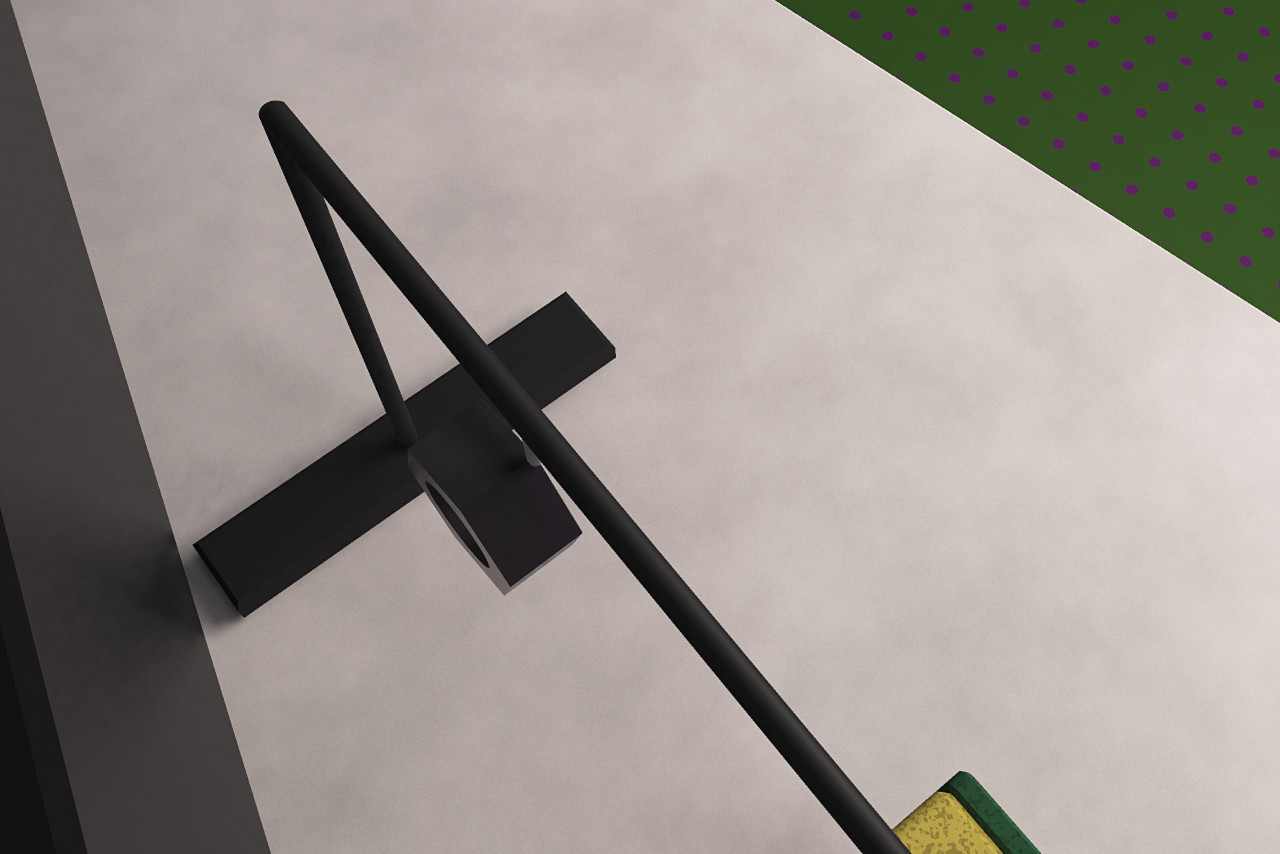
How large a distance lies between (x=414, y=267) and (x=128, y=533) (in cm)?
17.7

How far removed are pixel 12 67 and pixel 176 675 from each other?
0.869 feet

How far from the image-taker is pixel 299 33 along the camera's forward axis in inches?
22.74

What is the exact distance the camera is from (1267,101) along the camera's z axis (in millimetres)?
1603

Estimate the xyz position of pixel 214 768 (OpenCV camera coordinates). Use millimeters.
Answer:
(-126, 101, 412)

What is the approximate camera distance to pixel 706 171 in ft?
1.794

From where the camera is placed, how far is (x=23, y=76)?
547 millimetres

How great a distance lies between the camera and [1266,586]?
47.4 centimetres

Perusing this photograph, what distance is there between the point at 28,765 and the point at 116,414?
118 millimetres

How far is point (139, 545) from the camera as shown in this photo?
42.9cm

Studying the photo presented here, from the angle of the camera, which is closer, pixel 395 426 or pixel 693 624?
pixel 693 624

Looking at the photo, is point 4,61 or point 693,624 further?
point 4,61

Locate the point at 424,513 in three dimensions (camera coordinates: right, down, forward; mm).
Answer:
(-76, 31, 489)

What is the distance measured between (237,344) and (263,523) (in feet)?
0.261

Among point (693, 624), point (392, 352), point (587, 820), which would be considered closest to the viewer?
point (693, 624)

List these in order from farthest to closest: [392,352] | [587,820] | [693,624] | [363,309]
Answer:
[392,352] > [587,820] > [363,309] > [693,624]

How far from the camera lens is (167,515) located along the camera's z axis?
490 mm

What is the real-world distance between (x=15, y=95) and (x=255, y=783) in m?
0.270

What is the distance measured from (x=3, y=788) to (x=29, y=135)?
23.4 centimetres

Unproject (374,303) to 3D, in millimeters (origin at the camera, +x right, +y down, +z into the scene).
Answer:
(-100, -47, 524)

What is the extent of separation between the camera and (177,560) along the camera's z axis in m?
0.476

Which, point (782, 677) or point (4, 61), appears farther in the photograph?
point (4, 61)

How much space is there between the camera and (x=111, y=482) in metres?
0.425
